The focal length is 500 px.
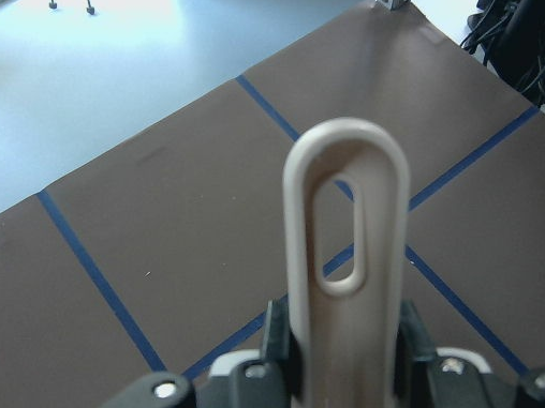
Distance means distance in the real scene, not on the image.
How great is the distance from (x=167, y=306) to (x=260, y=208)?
123 mm

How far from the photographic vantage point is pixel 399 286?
0.14 m

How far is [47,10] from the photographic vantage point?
1685 mm

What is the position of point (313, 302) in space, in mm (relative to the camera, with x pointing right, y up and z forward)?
(12, -29, 148)

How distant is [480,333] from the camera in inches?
16.57

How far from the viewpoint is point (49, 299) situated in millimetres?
450

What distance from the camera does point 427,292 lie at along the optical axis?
438mm

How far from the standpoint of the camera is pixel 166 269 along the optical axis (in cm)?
45.8

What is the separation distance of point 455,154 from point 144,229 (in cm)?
31.6

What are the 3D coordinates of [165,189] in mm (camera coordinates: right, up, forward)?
(-103, 15, 494)

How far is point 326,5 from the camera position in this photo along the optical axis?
1.70 m

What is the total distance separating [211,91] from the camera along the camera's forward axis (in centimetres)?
54.4

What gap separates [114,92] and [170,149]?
1.11 m

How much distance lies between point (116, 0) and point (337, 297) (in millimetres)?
1793

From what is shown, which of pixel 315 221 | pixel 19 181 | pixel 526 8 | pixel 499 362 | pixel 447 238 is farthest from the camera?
pixel 19 181

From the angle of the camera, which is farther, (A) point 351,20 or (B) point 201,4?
(B) point 201,4

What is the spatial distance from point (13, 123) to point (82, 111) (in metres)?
0.19

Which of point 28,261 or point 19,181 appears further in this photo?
point 19,181

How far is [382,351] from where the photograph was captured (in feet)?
0.47

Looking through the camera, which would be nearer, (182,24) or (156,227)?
(156,227)

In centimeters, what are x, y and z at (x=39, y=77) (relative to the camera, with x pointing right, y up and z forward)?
(-70.1, 38.2, 155.7)

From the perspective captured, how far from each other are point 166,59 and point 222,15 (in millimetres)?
257

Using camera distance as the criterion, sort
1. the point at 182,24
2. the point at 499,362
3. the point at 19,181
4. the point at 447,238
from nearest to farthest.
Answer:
1. the point at 499,362
2. the point at 447,238
3. the point at 19,181
4. the point at 182,24
